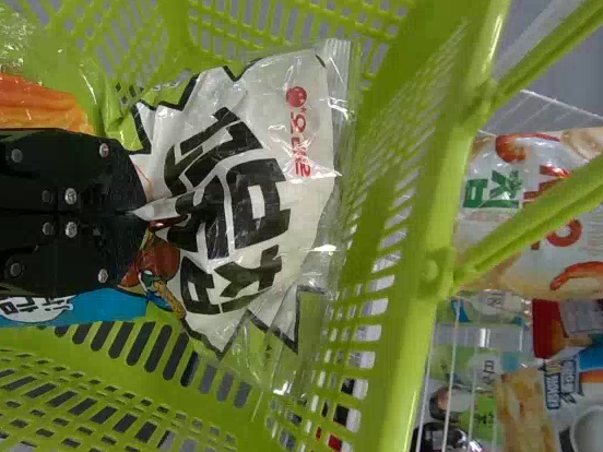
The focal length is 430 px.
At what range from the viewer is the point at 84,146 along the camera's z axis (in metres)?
0.13

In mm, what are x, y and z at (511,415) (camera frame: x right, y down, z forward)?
(185, 167, 387)

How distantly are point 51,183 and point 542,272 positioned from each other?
0.38 metres

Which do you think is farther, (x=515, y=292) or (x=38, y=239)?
(x=515, y=292)

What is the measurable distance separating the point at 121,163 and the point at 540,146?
384 millimetres

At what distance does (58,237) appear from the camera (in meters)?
0.12

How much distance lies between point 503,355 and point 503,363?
11 millimetres

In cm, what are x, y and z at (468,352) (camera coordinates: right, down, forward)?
(23.8, 18.1, 62.8)

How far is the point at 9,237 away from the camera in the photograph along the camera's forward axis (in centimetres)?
10.4

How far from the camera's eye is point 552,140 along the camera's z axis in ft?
1.31

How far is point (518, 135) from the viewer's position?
422 mm

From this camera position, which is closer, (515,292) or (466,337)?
(515,292)

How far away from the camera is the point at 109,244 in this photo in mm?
150

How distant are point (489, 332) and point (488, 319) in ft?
0.07

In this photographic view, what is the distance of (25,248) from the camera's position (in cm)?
11.6

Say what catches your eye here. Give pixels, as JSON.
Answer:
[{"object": "basket", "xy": [427, 225]}, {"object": "white snack bag", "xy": [247, 197]}]

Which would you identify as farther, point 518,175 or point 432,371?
point 432,371

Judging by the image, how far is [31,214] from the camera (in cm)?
11.4
